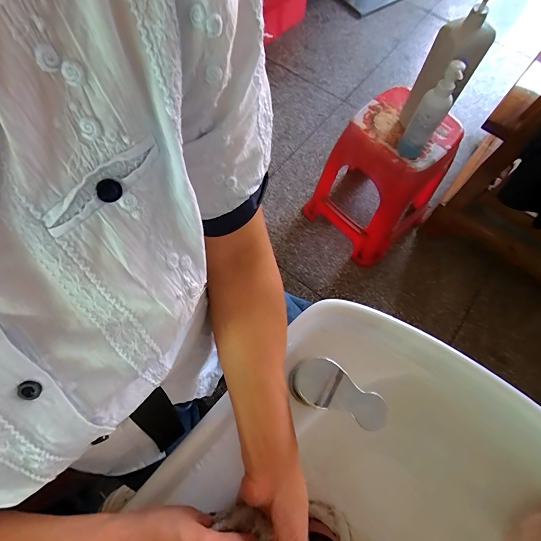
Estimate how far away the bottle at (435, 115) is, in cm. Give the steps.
Endpoints: (463, 62), (401, 157)
True size: about 27.5 cm
Size in the image = sqrt((463 - 401)^2 + (157 - 62)^2) = 113 px
Focal length: about 320 px
Distance = focal length * true size / size in the image = 320 * 27.5 / 113 = 77.9 cm
